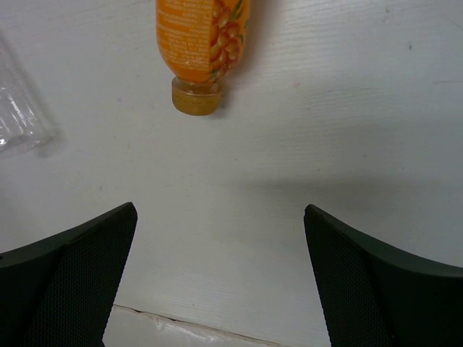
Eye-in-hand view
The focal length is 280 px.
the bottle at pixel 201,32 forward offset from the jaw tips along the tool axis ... 3.9 inches
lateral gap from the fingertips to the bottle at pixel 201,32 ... left by 0.5 inches
